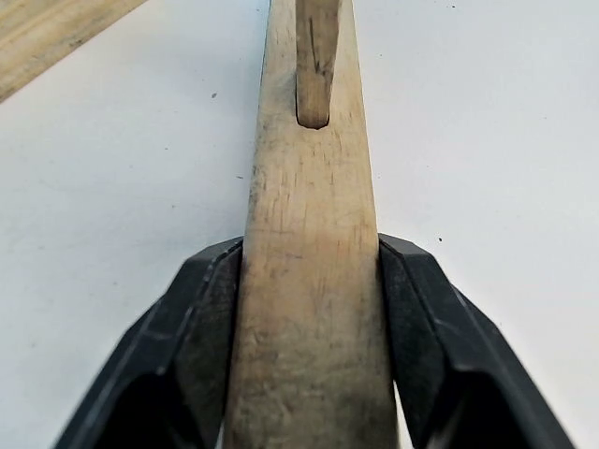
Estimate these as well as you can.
<question>Please estimate how far the point at x=306, y=407 lies from the point at x=267, y=262. (Unit: millimetres)</question>
<answer>36 mm</answer>
<question>How far is the point at x=351, y=393 from where the picture was taken (millimetres)?</question>
<answer>68 mm</answer>
<question>Along the viewing direction, how far away is the point at x=342, y=394 (millimetres)?</question>
<answer>68 mm</answer>
<question>For this image, determine the depth of the point at x=216, y=270. (Unit: millimetres)</question>
<answer>69 mm</answer>
<question>how far away is the point at x=287, y=397 from the camera in this shot
(Unit: millimetres)</question>
<answer>67 mm</answer>
<question>How far from the camera would you say the point at x=313, y=289 is (millimetres)?</question>
<answer>77 mm</answer>
<question>Judging from the image, how far is the point at x=351, y=393 from the point at x=216, y=270 (millimetres)?</question>
<answer>44 mm</answer>
<question>What's the depth of the point at x=267, y=262 in this frame (millimetres)?</question>
<answer>79 mm</answer>
